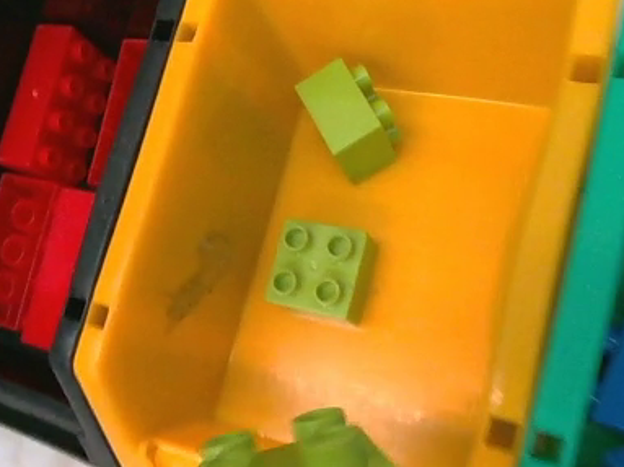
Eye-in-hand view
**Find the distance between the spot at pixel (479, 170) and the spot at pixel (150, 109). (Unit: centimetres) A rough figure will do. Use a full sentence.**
A string stretched from the spot at pixel (479, 170) to the spot at pixel (150, 109) would measure 12 cm.

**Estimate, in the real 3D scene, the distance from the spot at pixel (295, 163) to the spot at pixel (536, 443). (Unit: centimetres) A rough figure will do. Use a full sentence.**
From the spot at pixel (295, 163) to the spot at pixel (536, 443) it is 15 cm.

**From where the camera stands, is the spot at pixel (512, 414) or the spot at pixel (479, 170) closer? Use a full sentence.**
Weighing the spot at pixel (512, 414) against the spot at pixel (479, 170) for camera distance, the nearer is the spot at pixel (512, 414).

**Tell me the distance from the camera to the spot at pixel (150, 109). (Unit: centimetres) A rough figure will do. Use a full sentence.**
The camera sees the spot at pixel (150, 109) at a depth of 19 cm.

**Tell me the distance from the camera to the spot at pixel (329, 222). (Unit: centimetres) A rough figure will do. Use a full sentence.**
The camera is separated from the spot at pixel (329, 222) by 25 cm.

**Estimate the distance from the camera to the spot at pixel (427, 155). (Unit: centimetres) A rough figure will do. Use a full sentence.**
The distance from the camera to the spot at pixel (427, 155) is 24 cm.

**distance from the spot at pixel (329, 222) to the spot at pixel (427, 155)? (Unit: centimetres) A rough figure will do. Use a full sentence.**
The distance separating the spot at pixel (329, 222) and the spot at pixel (427, 155) is roughly 4 cm.

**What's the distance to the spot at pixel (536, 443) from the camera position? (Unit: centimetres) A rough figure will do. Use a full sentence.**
The z-distance from the camera to the spot at pixel (536, 443) is 14 cm.

